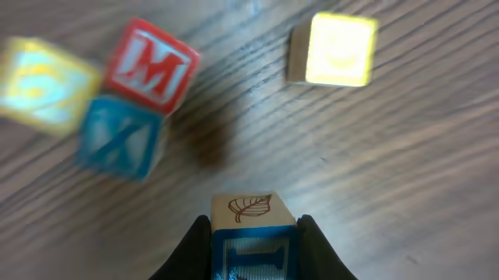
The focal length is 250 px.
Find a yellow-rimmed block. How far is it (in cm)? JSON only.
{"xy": [51, 82], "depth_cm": 10.1}
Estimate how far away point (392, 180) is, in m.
0.169
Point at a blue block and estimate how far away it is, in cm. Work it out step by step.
Pixel: (122, 127)
Edges: (81, 128), (157, 145)
Span in the image = √((157 - 81)² + (145 - 128)²) = 78 px
True span ≈ 3.2 cm
Depth = focal length × true span / span in the image = 250 × 3.2 / 78 = 10.3 cm
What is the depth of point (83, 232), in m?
0.146
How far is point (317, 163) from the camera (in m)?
0.159
